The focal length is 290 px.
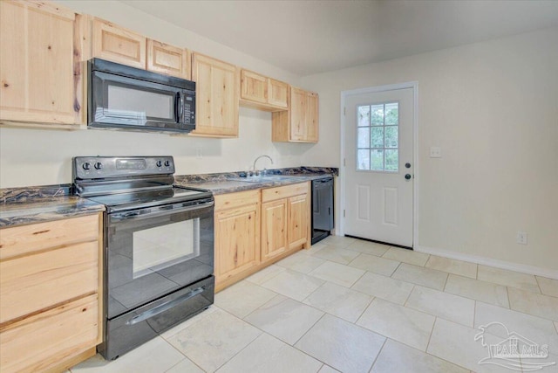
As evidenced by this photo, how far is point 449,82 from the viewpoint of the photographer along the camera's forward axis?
126 inches

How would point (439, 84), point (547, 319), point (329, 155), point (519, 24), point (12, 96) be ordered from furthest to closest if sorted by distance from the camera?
point (329, 155), point (439, 84), point (519, 24), point (547, 319), point (12, 96)

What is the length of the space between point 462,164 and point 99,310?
11.6ft

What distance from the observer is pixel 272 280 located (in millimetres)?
2707

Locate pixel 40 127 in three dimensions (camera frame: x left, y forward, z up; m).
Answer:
(1.51, 1.83, 0.38)

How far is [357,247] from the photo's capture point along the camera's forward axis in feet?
11.9

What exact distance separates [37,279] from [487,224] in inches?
149

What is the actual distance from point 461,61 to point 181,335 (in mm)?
3699

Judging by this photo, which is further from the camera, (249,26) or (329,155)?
(329,155)

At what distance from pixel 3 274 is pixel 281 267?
218 cm

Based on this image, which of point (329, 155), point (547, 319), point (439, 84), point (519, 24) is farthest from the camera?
point (329, 155)

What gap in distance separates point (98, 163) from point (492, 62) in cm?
377

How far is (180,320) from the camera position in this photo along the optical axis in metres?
2.00

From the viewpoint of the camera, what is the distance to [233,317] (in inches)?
83.0

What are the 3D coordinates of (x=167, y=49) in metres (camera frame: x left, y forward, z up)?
(0.87, 2.24, 1.07)

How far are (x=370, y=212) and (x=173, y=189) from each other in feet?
8.52

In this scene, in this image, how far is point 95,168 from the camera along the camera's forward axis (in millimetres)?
2066

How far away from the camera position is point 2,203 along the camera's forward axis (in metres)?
1.73

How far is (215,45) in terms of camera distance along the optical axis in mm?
3035

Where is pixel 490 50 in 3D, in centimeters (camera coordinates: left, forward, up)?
(-217, 296, 140)

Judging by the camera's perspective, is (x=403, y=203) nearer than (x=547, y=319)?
No

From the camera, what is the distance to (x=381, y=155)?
146 inches

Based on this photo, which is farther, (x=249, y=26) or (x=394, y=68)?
(x=394, y=68)
